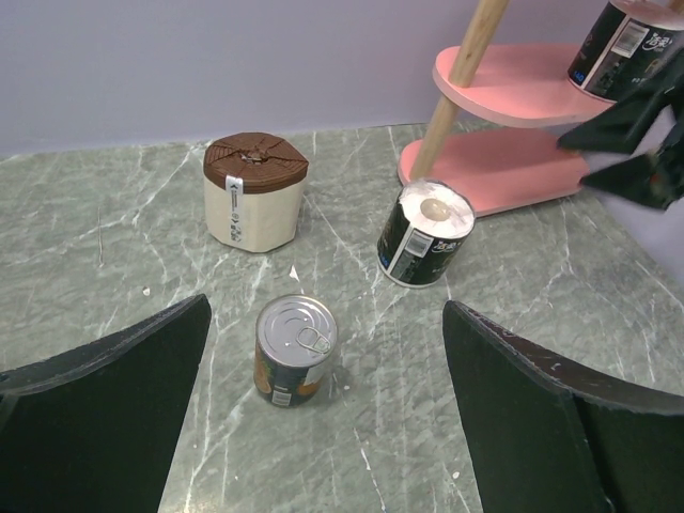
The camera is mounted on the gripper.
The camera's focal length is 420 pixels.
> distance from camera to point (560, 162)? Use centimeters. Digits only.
77.3
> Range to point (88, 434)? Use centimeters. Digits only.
8.1
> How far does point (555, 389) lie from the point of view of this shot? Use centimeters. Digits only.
7.2
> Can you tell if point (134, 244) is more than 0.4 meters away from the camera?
yes
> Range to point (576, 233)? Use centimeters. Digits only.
70.0
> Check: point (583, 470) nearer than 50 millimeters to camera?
no
